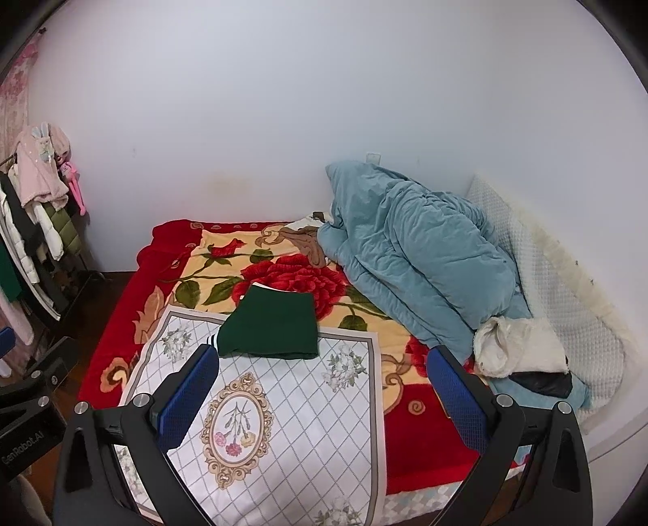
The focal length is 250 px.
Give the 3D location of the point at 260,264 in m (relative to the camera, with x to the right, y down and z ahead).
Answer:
(-0.355, -0.038, 1.261)

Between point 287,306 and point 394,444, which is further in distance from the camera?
point 287,306

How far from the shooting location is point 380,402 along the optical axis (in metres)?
0.76

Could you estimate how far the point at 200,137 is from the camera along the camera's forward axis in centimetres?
110.7

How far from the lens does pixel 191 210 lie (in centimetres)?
138.0

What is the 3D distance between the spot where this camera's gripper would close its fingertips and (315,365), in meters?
0.79

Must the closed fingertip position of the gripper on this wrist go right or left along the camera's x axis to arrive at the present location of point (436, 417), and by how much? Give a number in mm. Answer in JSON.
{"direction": "right", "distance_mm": 387}

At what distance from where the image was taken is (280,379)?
2.622ft

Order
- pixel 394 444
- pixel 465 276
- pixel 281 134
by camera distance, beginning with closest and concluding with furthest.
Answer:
1. pixel 394 444
2. pixel 465 276
3. pixel 281 134

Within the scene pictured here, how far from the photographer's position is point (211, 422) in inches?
24.63

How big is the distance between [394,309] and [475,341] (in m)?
0.40

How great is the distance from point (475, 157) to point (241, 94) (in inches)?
61.09

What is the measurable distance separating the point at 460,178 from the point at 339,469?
1.80 metres

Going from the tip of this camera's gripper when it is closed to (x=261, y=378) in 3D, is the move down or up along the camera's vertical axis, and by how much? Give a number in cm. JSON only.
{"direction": "down", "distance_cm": 34.3}

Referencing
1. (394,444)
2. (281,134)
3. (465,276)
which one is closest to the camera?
(394,444)

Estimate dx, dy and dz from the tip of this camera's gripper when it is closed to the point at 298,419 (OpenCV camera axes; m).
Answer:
(-0.097, 0.447, 0.564)

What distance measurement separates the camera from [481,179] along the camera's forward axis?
141.0cm

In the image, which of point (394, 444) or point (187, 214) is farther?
point (187, 214)

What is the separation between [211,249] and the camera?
1.31 m

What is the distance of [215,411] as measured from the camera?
660 millimetres

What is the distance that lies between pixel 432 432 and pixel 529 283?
3.163 feet

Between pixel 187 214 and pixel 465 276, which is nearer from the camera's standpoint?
pixel 465 276

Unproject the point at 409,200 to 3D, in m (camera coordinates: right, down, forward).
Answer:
(0.388, -0.335, 1.092)

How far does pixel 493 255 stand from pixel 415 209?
40.7 centimetres

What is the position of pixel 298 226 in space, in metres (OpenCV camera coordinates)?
(-0.181, -0.277, 1.493)

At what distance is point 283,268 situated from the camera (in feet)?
4.09

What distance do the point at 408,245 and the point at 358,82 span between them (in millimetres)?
933
